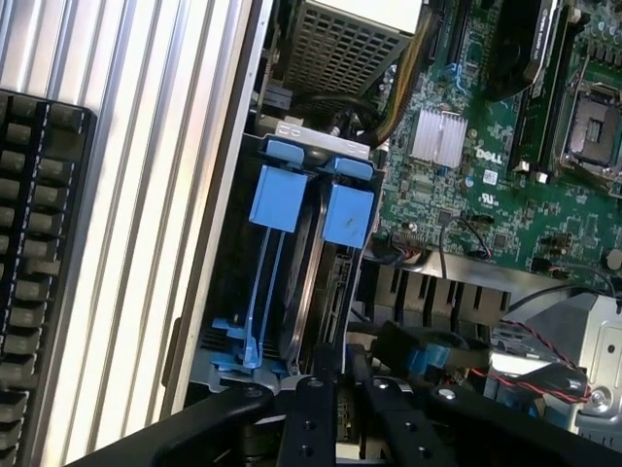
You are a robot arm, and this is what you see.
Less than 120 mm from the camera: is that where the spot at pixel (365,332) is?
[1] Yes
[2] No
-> 2
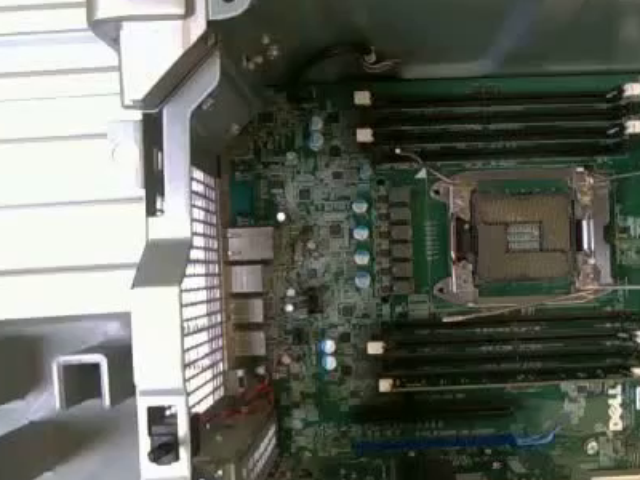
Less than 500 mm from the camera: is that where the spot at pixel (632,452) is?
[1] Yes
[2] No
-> 1
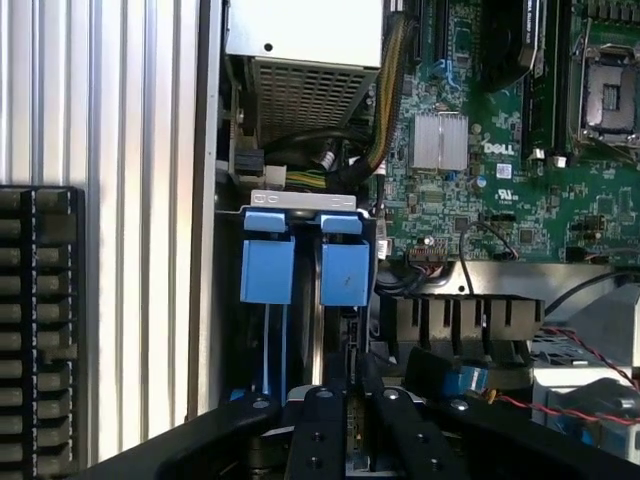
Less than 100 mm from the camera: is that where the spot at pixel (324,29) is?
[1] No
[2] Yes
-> 1
